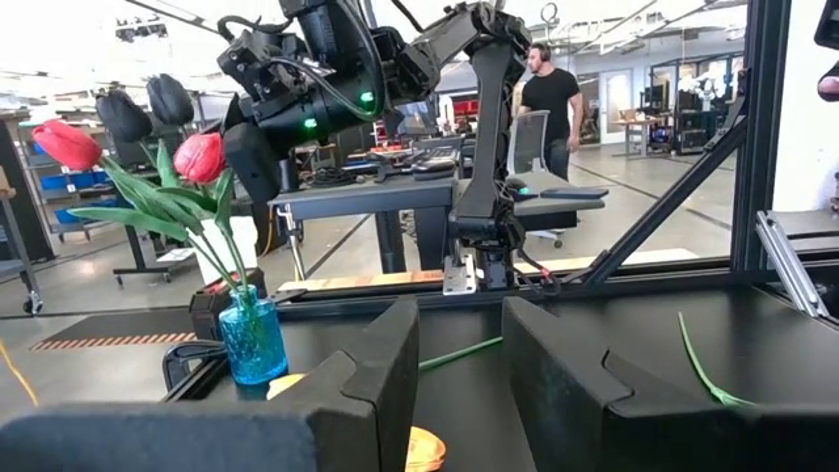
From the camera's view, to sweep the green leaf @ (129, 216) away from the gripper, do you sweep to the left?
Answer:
yes
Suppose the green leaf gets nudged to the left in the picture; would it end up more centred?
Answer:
no
